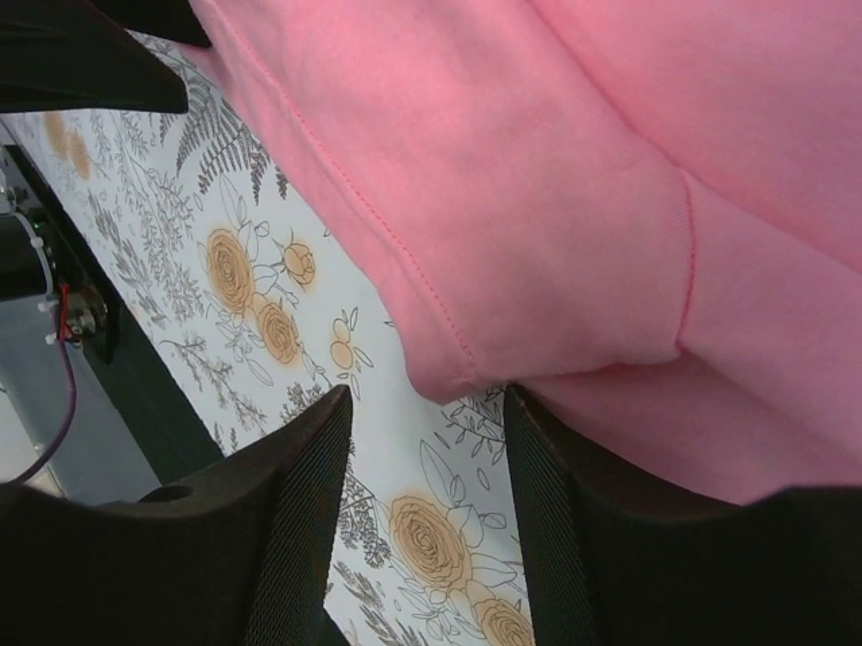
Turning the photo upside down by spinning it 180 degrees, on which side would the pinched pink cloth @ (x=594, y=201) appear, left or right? left
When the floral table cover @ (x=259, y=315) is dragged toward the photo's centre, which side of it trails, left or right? left
